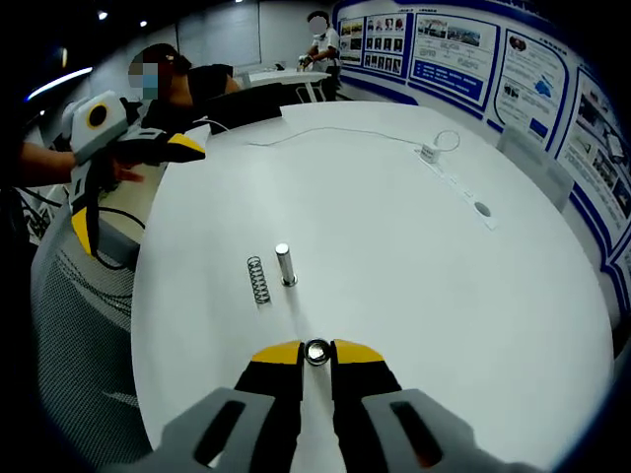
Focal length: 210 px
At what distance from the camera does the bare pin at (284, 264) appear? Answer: 184 mm.
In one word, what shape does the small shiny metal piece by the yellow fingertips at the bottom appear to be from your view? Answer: Round
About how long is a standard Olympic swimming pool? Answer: 50 metres
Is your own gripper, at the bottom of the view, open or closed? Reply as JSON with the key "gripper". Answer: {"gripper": "closed"}
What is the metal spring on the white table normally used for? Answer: A spring is normally used to store energy and push back when it is compressed.
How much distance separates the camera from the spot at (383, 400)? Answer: 50 mm.
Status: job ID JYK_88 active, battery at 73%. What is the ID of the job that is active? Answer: The active job ID is JYK_88.
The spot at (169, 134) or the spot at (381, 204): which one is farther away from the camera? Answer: The spot at (381, 204).
